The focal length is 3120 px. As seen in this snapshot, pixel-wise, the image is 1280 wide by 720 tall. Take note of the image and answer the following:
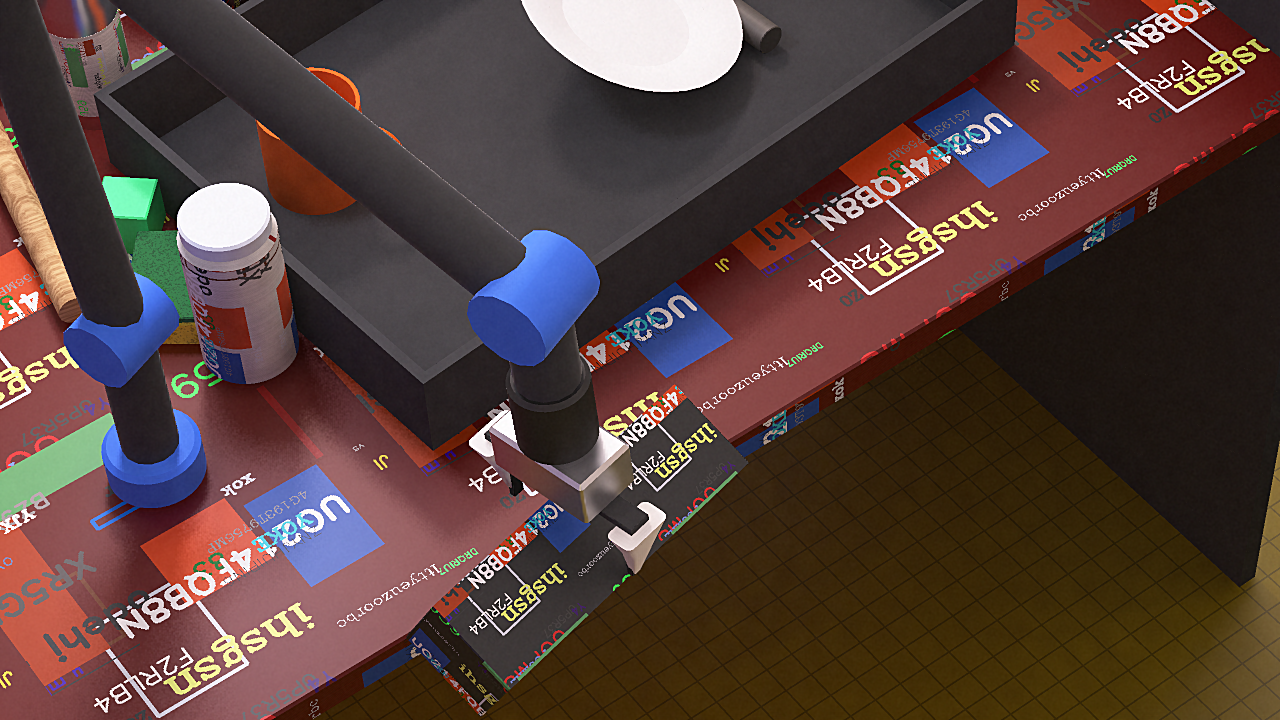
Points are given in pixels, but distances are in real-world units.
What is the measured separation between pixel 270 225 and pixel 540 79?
1.173ft

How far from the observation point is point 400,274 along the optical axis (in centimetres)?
235.3

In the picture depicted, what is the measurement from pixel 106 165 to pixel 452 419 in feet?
1.314

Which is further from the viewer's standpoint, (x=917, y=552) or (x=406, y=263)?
(x=917, y=552)

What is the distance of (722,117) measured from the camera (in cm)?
244.7

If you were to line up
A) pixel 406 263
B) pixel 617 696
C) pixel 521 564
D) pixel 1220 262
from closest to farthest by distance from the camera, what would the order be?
pixel 521 564 → pixel 406 263 → pixel 1220 262 → pixel 617 696

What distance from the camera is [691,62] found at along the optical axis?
244.5cm

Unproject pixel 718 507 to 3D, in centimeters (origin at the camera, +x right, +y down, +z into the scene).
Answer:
(7.6, 14.3, 302.3)

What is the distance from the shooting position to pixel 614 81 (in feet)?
7.841

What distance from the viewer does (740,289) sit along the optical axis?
2334mm

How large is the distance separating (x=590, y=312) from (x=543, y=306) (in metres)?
0.505

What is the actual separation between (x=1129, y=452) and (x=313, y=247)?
0.957 meters

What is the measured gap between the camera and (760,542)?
299.3cm

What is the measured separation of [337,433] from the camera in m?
2.260

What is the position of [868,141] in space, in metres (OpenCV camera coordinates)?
(0.177, -0.169, 2.419)

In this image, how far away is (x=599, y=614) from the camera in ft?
9.666

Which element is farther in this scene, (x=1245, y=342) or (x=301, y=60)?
(x=1245, y=342)
